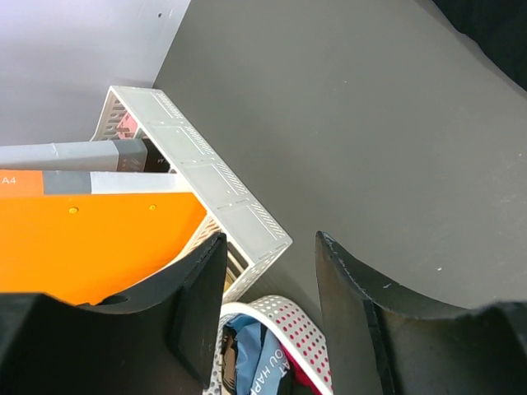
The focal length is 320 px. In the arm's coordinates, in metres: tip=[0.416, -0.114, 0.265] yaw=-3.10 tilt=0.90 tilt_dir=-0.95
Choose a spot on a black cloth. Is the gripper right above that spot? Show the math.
Black cloth: pixel (495, 24)
Spot straight below the gripper: (401, 185)
Offset right in the image ≈ 0.072 m
Offset up in the image ≈ 0.142 m
Image right, in the arm's axes = (cos(yaw), sin(yaw)) = (cos(-3.10), sin(-3.10)) = (-0.999, -0.042)
Image up, in the arm's axes = (-sin(yaw), cos(yaw)) = (0.042, -0.999)
Move = offset right · image right + offset up · image up = 0.072 · (-0.999, -0.042) + 0.142 · (0.042, -0.999) = (-0.066, -0.145) m
Target = tip + move = (0.416, -0.114) + (-0.066, -0.145) = (0.350, -0.259) m
Length of the move = √((-0.066)² + (-0.145)²) = 0.159 m
Lined up (within 0.02 m)? 0.159 ≥ 0.02, so no
